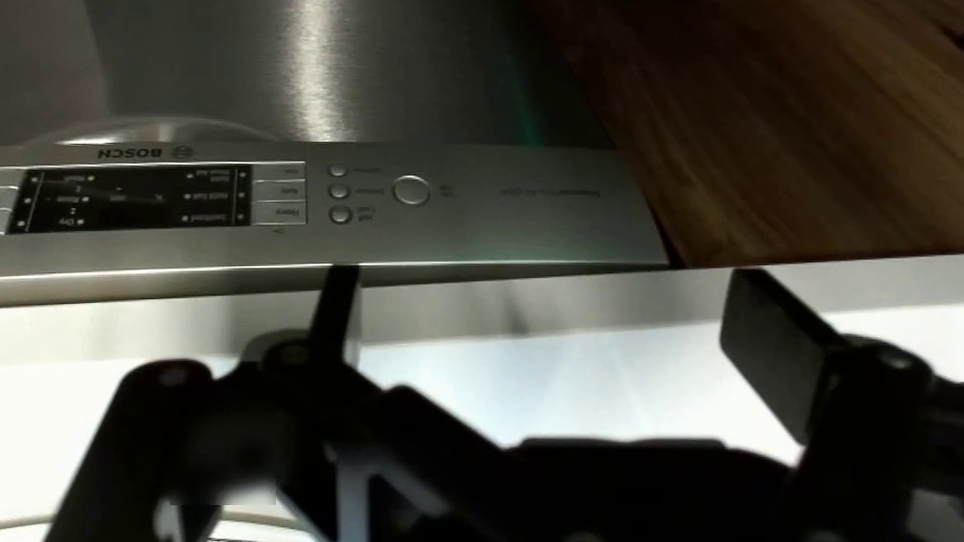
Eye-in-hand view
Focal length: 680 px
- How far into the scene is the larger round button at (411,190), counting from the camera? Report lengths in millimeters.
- Roughly 387 millimeters from the viewpoint.
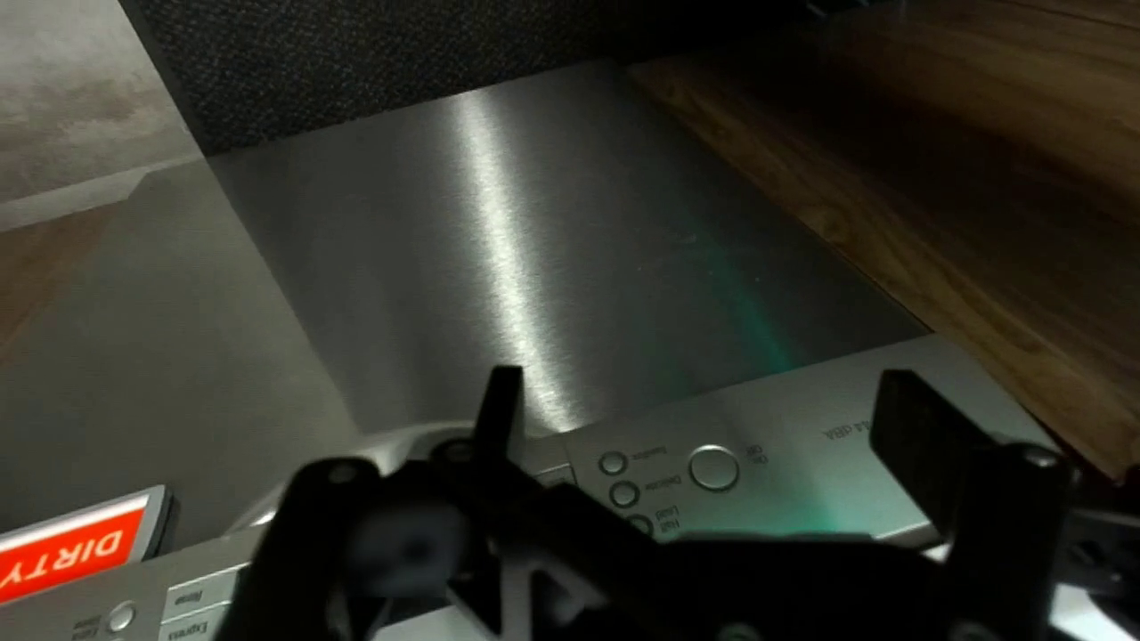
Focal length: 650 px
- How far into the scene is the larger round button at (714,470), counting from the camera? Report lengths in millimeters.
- Roughly 285 millimeters from the viewpoint.
